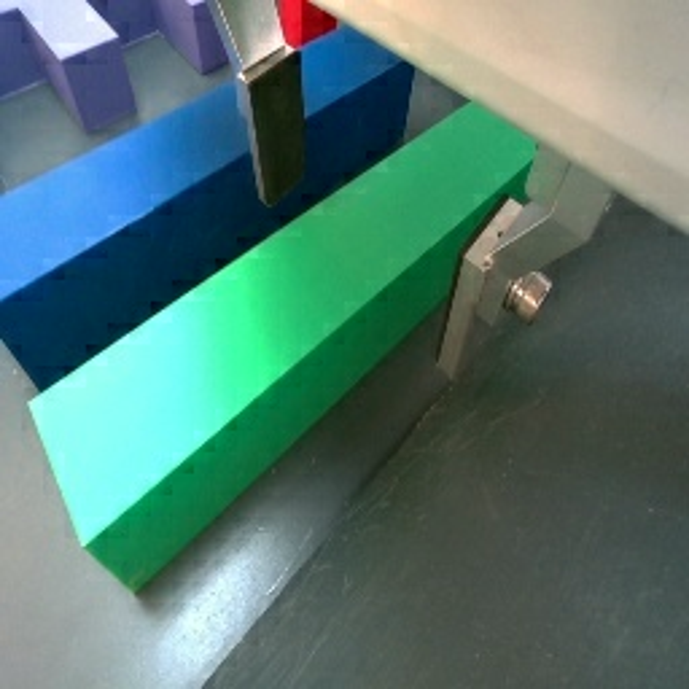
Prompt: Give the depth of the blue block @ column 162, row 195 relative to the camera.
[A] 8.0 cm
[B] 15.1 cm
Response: B

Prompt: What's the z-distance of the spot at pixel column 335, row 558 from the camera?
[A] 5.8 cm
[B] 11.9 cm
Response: B

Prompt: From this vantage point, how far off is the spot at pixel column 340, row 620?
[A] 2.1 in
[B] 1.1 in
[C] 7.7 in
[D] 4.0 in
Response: D

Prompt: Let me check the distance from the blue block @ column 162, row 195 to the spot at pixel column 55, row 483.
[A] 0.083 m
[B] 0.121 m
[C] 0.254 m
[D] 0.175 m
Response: A

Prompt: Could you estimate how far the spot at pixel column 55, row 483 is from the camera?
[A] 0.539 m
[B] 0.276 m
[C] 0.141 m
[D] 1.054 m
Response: C

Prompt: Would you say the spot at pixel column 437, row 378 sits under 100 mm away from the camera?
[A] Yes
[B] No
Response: B

